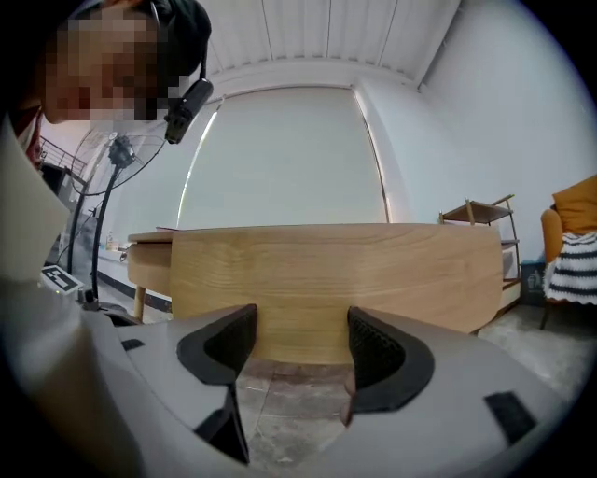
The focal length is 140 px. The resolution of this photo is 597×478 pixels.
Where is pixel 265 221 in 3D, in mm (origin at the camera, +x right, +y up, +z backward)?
(-270, 109, -967)

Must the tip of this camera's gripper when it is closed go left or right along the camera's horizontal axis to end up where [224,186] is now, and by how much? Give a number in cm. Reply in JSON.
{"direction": "left", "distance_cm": 64.2}

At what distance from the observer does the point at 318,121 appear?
3.792ft

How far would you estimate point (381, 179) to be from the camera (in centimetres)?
104.1

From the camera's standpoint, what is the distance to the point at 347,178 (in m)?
1.034

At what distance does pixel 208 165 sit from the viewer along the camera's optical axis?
3.510 ft

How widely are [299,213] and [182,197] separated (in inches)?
42.77

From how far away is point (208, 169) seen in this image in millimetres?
1061

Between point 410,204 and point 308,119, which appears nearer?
point 410,204

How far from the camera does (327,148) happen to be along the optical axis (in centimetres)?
108.7

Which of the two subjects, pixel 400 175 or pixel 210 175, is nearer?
pixel 400 175

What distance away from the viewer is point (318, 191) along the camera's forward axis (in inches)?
39.76

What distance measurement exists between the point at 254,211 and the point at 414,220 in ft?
3.568

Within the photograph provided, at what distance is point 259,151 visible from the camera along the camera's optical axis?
108.3 cm

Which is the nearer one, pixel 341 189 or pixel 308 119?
pixel 341 189

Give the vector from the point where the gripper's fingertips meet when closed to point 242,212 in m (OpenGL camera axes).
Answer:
(-0.441, 0.236, -0.876)

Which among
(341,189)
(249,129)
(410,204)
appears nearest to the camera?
(410,204)

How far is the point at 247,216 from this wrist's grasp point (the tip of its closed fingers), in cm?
98.0

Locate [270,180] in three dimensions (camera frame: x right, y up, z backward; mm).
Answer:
(-253, 436, -1027)

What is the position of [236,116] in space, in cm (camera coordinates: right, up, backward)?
(-75.2, 135.1, -119.7)

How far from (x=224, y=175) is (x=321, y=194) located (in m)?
0.826

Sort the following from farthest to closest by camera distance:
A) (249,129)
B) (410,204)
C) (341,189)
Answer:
1. (249,129)
2. (341,189)
3. (410,204)

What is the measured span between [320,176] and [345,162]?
265 mm

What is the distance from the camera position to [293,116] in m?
1.173

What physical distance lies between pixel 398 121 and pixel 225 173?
162.5cm

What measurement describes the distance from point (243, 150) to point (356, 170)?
0.994 m
